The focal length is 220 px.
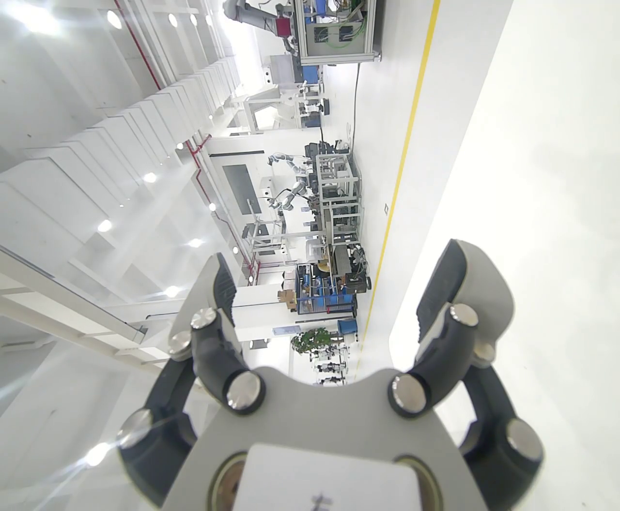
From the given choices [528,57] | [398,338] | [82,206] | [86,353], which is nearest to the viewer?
[528,57]

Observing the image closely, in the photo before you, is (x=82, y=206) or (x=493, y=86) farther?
(x=82, y=206)

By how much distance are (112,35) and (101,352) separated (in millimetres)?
6208

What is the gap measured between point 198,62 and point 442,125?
7.33m

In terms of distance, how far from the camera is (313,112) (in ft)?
20.23

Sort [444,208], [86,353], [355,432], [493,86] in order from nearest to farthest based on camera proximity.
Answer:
[355,432] < [493,86] < [444,208] < [86,353]

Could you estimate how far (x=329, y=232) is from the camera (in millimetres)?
4587

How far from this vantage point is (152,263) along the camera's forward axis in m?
5.14

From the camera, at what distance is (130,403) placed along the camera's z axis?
4.57 m

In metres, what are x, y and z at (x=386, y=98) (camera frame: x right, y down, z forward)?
(0.662, -1.600, 2.446)

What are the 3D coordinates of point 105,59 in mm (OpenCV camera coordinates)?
(-4116, -3313, 3955)

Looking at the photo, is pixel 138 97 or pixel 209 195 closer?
pixel 138 97

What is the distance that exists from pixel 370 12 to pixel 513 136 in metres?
2.97

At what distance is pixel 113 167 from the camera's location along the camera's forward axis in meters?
3.58

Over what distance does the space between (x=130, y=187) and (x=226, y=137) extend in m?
3.29

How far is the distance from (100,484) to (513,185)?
6.65m

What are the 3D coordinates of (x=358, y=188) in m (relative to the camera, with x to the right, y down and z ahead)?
(0.585, -0.998, 4.273)

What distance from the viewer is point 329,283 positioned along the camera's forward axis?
5450 mm

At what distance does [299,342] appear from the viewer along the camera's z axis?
19.872ft

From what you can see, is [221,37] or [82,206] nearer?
[82,206]

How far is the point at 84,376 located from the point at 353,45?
688.4cm

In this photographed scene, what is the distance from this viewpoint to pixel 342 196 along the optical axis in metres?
4.25

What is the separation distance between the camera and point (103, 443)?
383.4 cm
